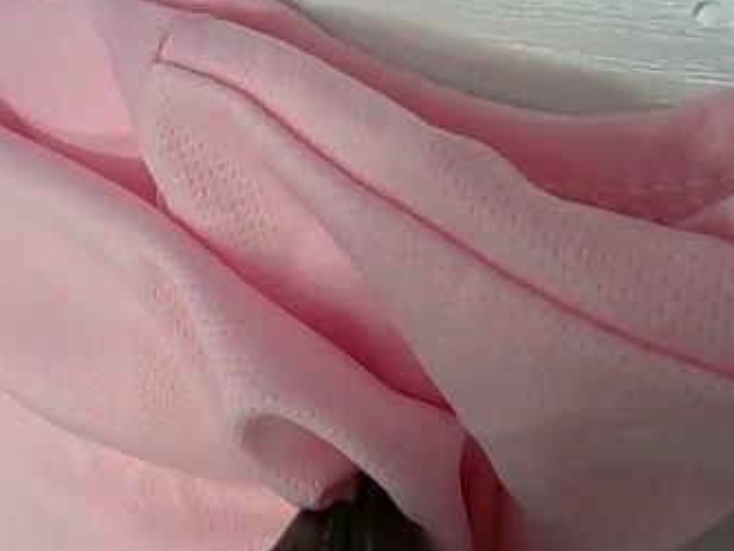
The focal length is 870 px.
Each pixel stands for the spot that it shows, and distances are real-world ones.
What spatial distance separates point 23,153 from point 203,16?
0.051 m

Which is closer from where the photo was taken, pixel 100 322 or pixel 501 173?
pixel 501 173

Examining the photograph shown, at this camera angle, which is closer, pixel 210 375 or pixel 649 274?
pixel 649 274

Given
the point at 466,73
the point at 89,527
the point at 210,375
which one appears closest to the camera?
the point at 466,73

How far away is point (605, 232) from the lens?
91 mm

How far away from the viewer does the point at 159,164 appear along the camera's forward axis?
130mm

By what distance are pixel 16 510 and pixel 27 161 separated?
4.33 inches

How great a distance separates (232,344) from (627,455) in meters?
0.056

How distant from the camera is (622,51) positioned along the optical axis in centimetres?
9.3

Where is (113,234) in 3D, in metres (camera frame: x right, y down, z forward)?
(-0.040, -0.006, 0.141)

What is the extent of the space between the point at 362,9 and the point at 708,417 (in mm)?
66

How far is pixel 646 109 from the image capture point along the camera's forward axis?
0.093m

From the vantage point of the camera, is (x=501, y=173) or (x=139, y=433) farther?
(x=139, y=433)

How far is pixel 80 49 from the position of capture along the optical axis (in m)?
0.142

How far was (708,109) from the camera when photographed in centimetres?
8.6

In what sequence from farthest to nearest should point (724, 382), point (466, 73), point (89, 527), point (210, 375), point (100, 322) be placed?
point (89, 527) → point (100, 322) → point (210, 375) → point (466, 73) → point (724, 382)

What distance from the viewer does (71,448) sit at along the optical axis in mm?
191

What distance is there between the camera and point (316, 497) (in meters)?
0.122

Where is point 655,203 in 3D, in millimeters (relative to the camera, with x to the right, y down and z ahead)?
(30, -7, 91)

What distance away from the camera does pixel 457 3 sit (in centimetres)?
10.5

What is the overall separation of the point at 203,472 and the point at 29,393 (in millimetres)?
41

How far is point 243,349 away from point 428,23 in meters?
0.049

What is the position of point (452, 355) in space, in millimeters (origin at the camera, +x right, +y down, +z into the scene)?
(10, 10, 104)
